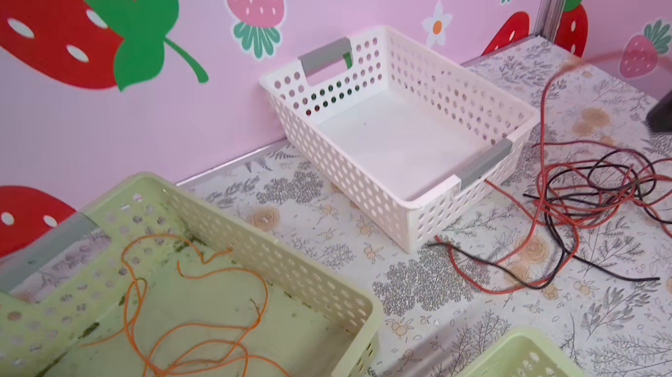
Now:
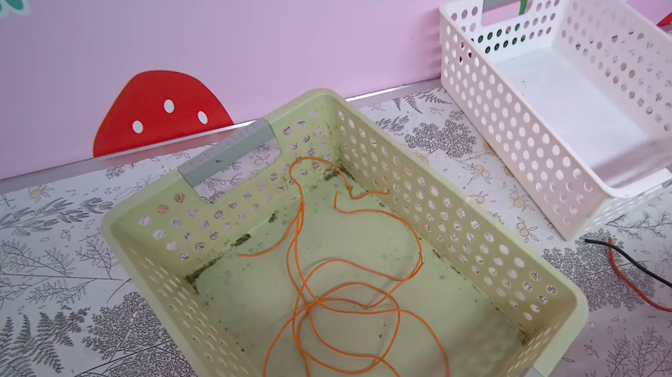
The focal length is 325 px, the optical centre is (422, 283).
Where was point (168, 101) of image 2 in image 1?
[5, 214]
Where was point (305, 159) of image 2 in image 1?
[143, 238]
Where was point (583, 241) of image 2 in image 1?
[425, 250]
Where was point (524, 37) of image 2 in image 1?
[358, 87]
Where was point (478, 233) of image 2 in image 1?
[297, 269]
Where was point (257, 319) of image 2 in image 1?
out of view
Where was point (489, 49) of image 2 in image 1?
[327, 103]
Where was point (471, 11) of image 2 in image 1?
[293, 77]
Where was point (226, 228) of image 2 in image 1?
[65, 323]
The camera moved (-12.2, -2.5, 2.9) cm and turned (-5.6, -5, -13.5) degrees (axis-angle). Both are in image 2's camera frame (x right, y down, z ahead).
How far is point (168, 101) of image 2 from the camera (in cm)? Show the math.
Same point in image 1: (5, 214)
Lens distortion: small, but non-square pixels can throw off triangulation
Depth: about 36.6 cm
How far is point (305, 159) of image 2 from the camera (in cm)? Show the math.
Same point in image 1: (143, 238)
Lens distortion: small, but non-square pixels can throw off triangulation
Depth: about 32.2 cm
